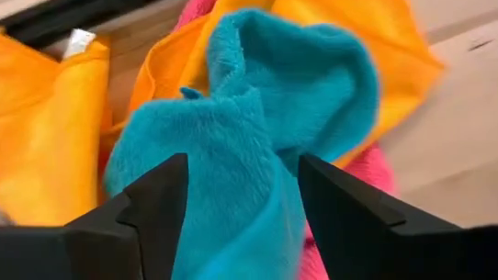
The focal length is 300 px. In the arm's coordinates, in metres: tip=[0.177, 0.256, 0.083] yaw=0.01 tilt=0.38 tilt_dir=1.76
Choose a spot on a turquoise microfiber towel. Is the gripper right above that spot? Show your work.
Turquoise microfiber towel: at (244, 133)
Spot straight below the gripper: (246, 158)
Error right in the picture ≈ -0.001 m
Error up in the picture ≈ 0.012 m
Picture right, in the arm's axes = (cos(yaw), sin(yaw)) = (cos(0.01), sin(0.01)) = (1.000, 0.010)
Picture up, in the arm's axes = (-sin(yaw), cos(yaw)) = (-0.010, 1.000)
Move = error right * picture right + error up * picture up = -0.001 * (1.000, 0.010) + 0.012 * (-0.010, 1.000) = (-0.001, 0.012) m
Target = tip + move = (0.177, 0.256) + (-0.001, 0.012) = (0.176, 0.268) m
Length of the move = sqrt((-0.001)^2 + 0.012^2) = 0.012 m
Lined up (within 0.02 m)? 0.012 < 0.02, so yes
